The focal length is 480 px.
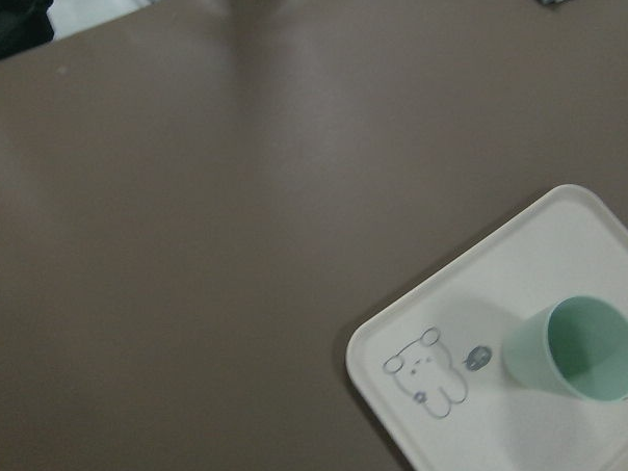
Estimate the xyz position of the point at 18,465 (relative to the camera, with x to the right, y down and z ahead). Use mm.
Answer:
(-211, 164, 346)

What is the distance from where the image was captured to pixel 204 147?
44.5cm

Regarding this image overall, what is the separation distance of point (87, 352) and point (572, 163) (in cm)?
48.5

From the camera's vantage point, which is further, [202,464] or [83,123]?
[83,123]

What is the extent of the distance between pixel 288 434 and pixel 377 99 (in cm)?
32.3

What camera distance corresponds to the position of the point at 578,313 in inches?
14.68

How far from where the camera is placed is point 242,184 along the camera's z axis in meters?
0.438

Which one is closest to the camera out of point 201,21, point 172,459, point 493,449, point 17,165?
point 172,459

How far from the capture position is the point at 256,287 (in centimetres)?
40.9

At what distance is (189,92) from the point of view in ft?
1.513

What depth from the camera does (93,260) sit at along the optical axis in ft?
1.310

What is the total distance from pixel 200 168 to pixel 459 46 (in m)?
0.311

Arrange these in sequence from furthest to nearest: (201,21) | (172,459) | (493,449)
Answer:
1. (201,21)
2. (493,449)
3. (172,459)

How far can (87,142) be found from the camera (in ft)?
1.417

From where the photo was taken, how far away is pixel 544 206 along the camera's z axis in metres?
0.466

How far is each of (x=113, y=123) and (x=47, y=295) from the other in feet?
0.533

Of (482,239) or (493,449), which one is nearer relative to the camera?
(493,449)

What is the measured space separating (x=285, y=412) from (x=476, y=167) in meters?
0.292

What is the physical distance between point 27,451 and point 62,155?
238mm

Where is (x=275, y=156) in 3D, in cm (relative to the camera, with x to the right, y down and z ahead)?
(-3.6, -7.4, 45.1)

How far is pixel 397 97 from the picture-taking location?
1.611 ft

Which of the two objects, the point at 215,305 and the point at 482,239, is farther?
the point at 482,239

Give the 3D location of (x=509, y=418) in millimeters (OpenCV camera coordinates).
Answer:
(162, 152, 399)
